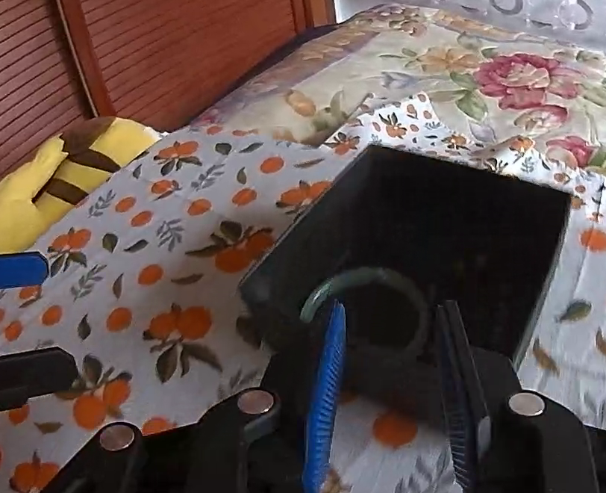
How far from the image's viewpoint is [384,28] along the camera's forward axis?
3.962 ft

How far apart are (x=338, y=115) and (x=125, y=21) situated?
51.2 cm

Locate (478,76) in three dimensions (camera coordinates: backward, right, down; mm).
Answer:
(-990, 411, -407)

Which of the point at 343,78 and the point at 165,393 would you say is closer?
the point at 165,393

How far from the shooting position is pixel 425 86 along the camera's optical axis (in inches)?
38.69

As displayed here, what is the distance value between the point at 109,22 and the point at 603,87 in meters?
1.119

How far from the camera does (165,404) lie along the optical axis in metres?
0.243

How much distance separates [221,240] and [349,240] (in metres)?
0.101

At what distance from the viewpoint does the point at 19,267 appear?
8.50 inches

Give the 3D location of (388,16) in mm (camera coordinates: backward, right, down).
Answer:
(-1269, 243, -705)

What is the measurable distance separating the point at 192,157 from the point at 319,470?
0.387 meters

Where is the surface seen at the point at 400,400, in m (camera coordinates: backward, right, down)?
(-0.196, 0.041, 0.070)

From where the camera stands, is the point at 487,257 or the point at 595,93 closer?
the point at 487,257

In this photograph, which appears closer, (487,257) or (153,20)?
(487,257)

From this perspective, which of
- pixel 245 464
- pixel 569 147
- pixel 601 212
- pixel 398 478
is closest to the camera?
pixel 245 464

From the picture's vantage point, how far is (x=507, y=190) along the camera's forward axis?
0.759ft

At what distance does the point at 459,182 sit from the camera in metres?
0.250

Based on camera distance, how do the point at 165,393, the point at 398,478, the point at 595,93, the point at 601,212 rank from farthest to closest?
the point at 595,93
the point at 601,212
the point at 165,393
the point at 398,478

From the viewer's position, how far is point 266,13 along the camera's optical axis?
1.168 metres

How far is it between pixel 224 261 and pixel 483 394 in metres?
0.251

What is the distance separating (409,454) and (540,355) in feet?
0.281

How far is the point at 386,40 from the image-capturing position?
1.153m

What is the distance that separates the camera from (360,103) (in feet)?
3.128
